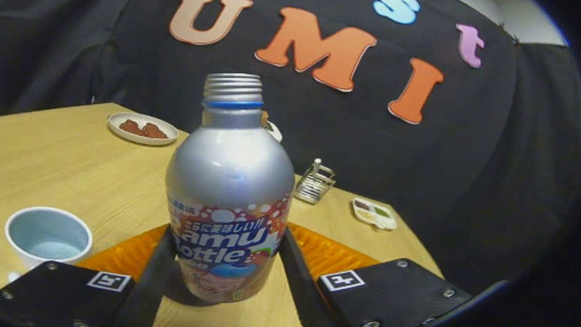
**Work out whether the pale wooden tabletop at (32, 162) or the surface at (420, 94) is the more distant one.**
surface at (420, 94)

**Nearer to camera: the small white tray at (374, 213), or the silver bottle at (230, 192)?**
silver bottle

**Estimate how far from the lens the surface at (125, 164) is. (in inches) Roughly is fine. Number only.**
17

